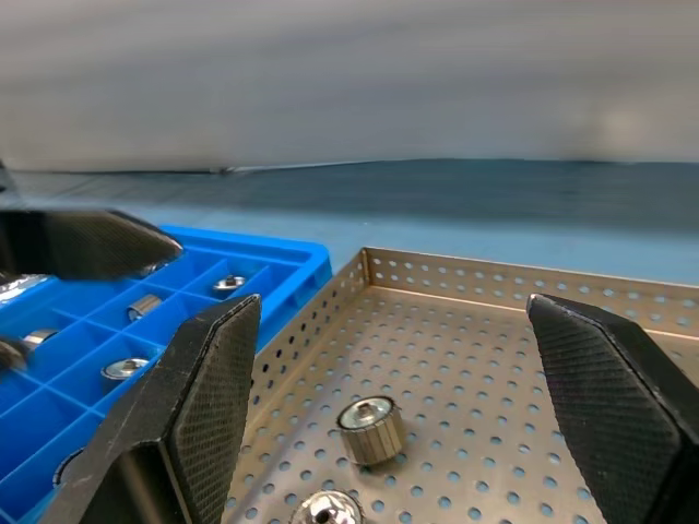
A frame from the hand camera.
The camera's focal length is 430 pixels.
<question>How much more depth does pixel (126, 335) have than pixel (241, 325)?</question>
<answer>22.6cm</answer>
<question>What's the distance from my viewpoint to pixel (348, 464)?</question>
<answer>23.6cm</answer>
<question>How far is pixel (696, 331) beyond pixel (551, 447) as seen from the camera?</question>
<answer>4.3cm</answer>
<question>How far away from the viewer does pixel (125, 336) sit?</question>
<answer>31.4cm</answer>
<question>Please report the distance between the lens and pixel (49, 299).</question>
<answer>36.9cm</answer>
